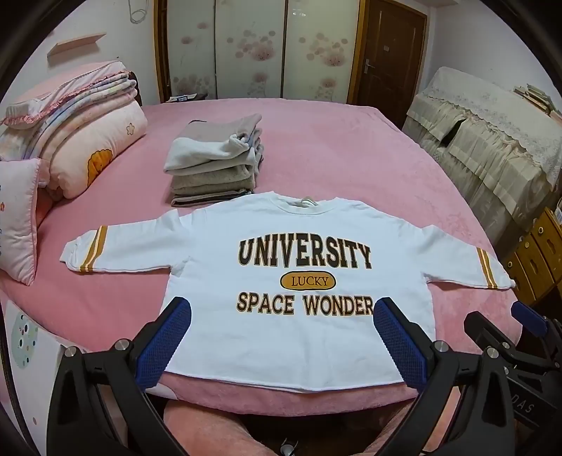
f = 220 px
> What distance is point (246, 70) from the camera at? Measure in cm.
168.9
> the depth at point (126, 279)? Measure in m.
0.382
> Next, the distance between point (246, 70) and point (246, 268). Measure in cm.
220.1
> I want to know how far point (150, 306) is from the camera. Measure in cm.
35.1
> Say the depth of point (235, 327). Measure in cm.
34.0
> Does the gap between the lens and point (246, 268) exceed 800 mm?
No
